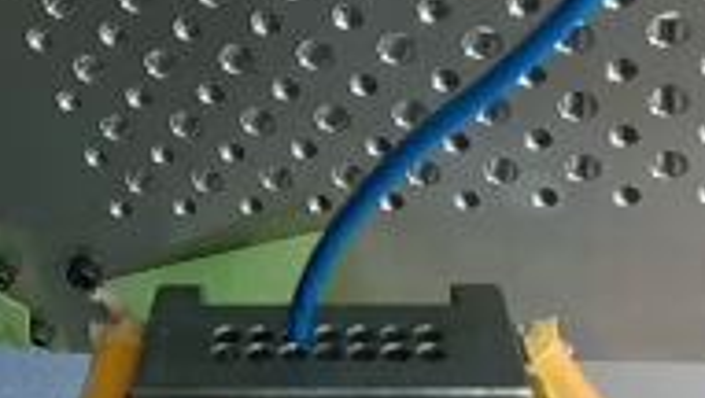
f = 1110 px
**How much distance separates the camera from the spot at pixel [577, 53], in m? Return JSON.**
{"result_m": 0.260}

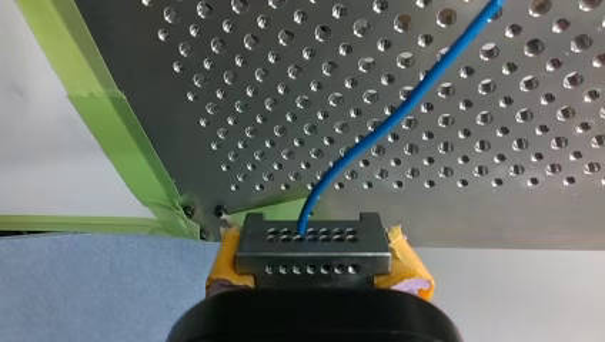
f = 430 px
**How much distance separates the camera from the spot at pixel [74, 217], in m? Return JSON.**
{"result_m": 0.410}

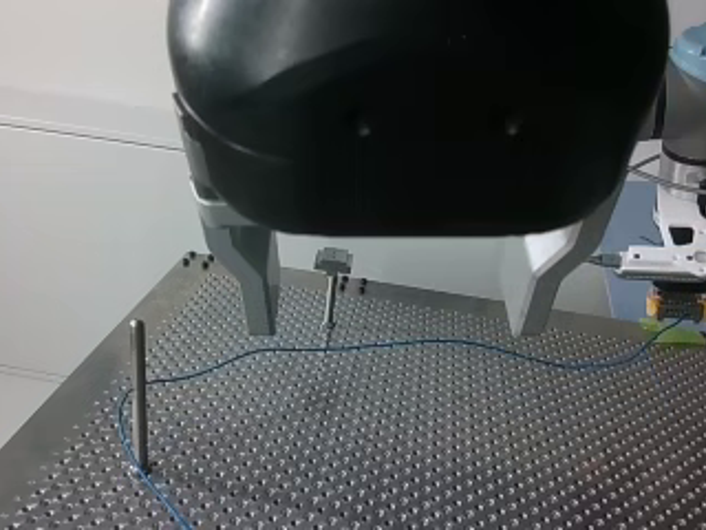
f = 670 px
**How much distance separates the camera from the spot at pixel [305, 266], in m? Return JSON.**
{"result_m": 1.508}

